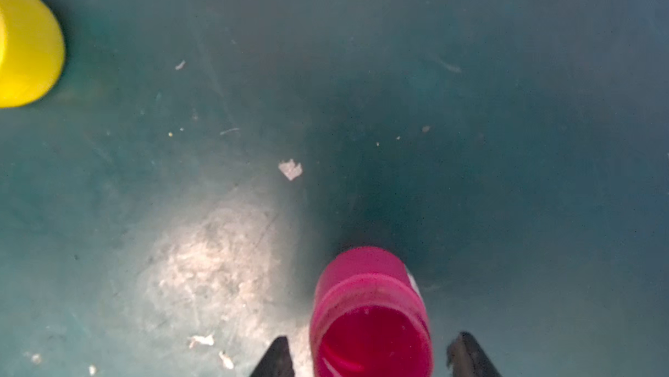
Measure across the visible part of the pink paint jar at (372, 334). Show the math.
Actual size ~ 2.8 cm
Endpoints: (310, 342), (428, 327)
Size in pixels = sqrt((428 - 310)**2 + (342 - 327)**2) = 119 px
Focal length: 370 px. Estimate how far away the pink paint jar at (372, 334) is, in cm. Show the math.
Depth = focal length * actual size / size in pixels = 370 * 2.8 / 119 = 8.7 cm
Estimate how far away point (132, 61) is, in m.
0.111
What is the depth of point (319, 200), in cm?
11.9
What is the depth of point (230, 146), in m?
0.115
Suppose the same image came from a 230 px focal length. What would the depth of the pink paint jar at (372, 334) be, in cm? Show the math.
Depth = focal length * actual size / size in pixels = 230 * 2.8 / 119 = 5.4 cm
